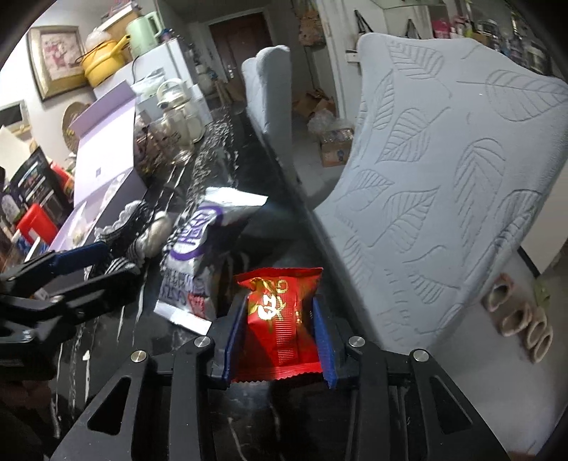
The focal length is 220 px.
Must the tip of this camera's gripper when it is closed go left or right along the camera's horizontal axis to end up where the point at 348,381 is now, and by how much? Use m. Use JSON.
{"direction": "right", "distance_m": 0.023}

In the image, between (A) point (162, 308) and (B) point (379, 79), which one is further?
(B) point (379, 79)

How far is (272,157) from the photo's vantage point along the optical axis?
32.8 centimetres

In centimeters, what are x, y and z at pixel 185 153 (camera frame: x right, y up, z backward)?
(-21.1, 19.8, -42.9)

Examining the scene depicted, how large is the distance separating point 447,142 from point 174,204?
42.1 centimetres

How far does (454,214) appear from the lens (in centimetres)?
23.1

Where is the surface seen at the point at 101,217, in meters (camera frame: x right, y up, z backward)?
(-0.257, 0.035, -0.236)

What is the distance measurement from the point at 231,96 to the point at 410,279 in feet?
4.029

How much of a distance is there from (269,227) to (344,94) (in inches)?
75.38

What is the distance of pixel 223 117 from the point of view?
2.182 feet

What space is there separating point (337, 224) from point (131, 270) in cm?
42.7

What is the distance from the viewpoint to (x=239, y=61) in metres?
2.712

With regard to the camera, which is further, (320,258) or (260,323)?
(320,258)

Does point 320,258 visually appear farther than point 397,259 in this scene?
No

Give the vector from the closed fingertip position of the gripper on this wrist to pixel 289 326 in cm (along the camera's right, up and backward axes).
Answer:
(0.4, -0.4, 2.9)

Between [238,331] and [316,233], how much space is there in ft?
0.448

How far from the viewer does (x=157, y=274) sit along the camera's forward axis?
0.684 feet

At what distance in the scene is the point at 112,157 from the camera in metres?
0.345

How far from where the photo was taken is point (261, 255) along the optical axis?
0.638 feet

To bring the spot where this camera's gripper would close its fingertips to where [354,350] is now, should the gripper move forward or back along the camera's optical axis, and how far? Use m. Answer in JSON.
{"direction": "back", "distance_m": 0.058}

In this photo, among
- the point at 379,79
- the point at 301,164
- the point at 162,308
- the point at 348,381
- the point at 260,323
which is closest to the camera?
the point at 348,381

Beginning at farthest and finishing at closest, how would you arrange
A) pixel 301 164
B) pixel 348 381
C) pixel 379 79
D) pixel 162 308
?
pixel 301 164, pixel 379 79, pixel 162 308, pixel 348 381

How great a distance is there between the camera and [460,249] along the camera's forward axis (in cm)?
22.6

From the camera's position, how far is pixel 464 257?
221 mm

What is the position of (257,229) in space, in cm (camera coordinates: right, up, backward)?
(-2.3, 1.2, -21.9)

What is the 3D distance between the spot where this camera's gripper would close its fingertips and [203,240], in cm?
7.0

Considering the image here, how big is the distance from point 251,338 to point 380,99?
446 millimetres
